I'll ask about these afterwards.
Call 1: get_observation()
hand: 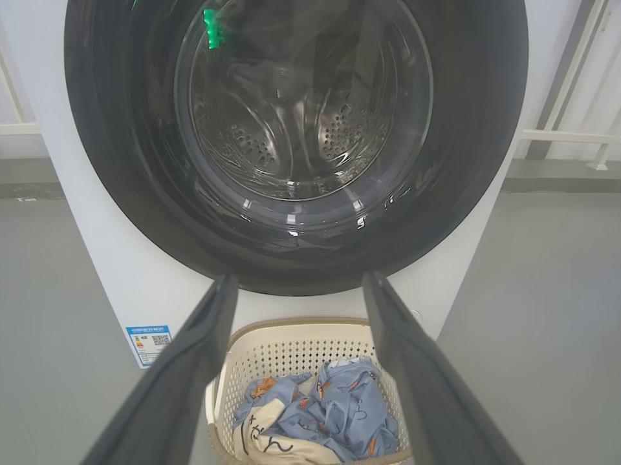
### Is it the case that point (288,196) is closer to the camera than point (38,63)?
Nope

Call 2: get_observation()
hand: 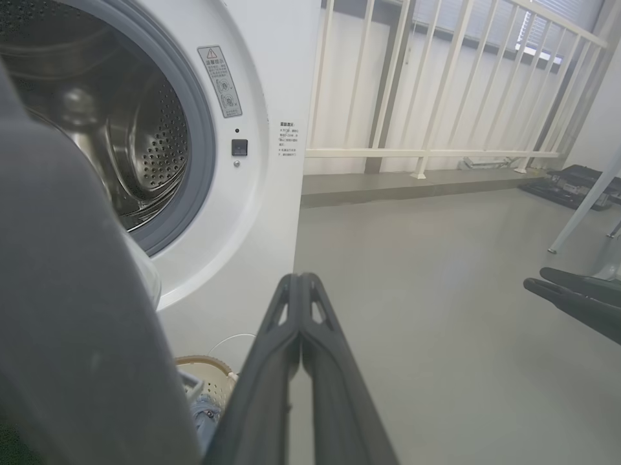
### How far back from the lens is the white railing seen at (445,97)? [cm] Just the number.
148.0

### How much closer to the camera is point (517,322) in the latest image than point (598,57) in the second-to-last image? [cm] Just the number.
26.1

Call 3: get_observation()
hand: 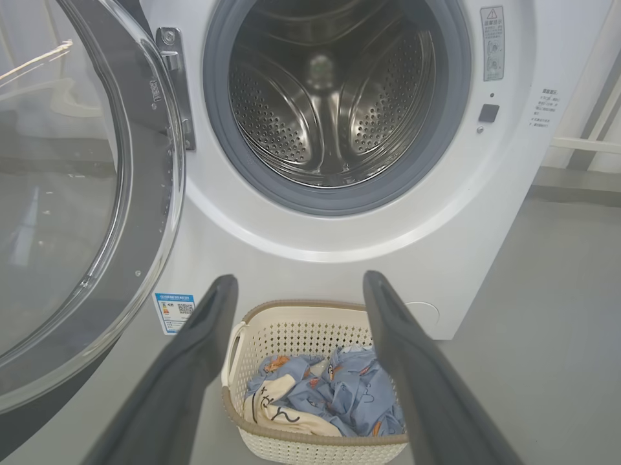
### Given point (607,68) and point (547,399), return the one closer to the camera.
point (547,399)

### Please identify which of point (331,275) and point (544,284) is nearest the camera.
point (331,275)

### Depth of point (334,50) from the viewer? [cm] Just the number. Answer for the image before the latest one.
129.8

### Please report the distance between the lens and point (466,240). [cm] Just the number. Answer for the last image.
50.0

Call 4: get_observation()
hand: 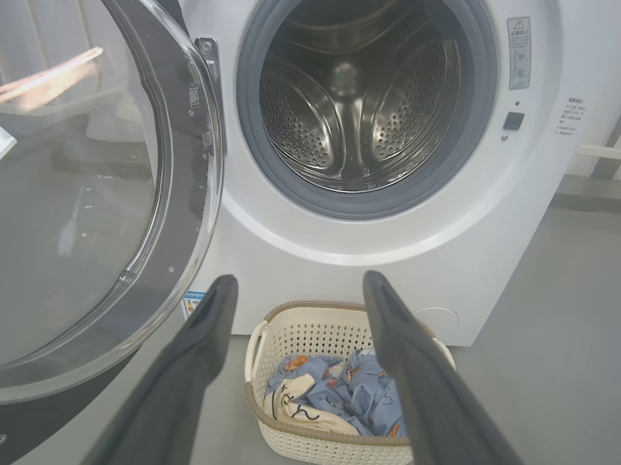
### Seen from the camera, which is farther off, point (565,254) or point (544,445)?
point (565,254)

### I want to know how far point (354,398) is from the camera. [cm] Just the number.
47.9

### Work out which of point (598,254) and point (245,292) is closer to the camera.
point (245,292)

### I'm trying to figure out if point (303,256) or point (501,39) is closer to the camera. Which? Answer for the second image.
point (303,256)

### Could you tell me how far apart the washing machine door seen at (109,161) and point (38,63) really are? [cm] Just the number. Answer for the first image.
11.1

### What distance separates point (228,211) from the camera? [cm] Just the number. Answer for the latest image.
47.0

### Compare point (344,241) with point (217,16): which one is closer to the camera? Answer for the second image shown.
point (217,16)

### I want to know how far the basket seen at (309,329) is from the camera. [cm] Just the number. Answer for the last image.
57.8

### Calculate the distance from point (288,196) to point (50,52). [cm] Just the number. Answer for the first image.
30.3

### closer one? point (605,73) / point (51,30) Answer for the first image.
point (51,30)

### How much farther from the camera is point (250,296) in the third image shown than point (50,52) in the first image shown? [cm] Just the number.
25.6

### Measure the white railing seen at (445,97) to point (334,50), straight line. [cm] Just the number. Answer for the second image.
56.7

